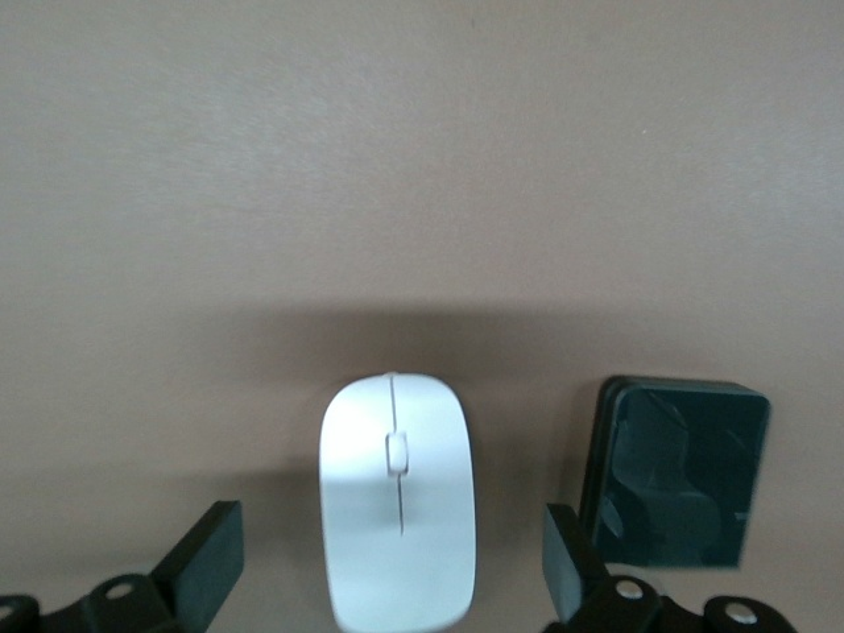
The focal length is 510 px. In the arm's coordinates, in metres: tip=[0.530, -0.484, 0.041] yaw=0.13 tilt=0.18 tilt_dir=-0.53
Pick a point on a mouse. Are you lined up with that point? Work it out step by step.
Mouse: pixel (396, 499)
Where the gripper would land: (389, 483)
Gap right in the image ≈ 0.002 m
Gap up in the image ≈ -0.005 m
Image right, in the arm's axes = (cos(yaw), sin(yaw)) = (cos(0.13), sin(0.13)) = (0.992, 0.130)
Image up, in the arm's axes = (-sin(yaw), cos(yaw)) = (-0.130, 0.992)
Move = gap right × image right + gap up × image up = 0.002 × (0.992, 0.130) + (-0.005) × (-0.130, 0.992) = (0.003, -0.005) m
New position = tip + move = (0.530, -0.484) + (0.003, -0.005) = (0.533, -0.489) m
Length of the move = √(0.003² + (-0.005)²) = 0.006 m
Lined up (within 0.02 m)? 0.006 < 0.02, so yes
